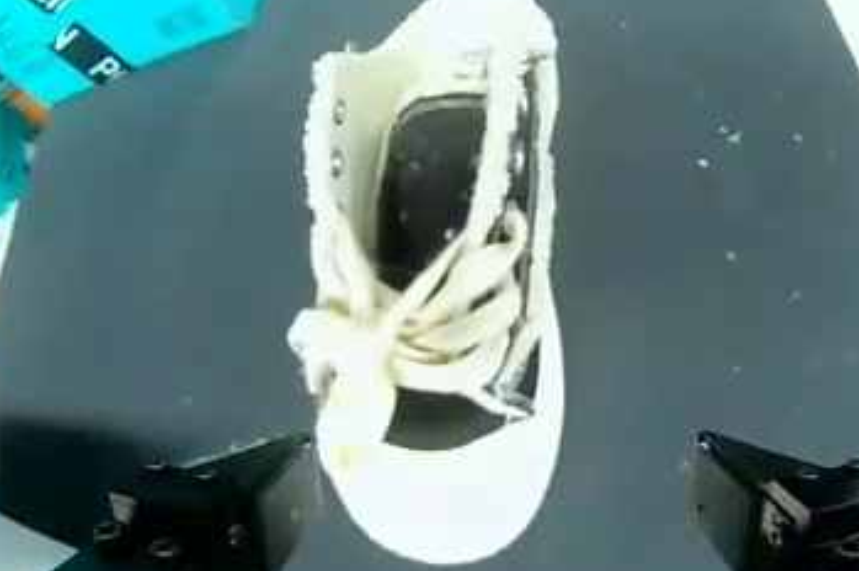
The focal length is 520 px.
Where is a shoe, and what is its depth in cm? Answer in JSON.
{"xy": [424, 335], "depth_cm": 14.9}
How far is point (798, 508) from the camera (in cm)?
6.2
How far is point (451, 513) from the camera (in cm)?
15.9
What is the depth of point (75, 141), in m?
0.328
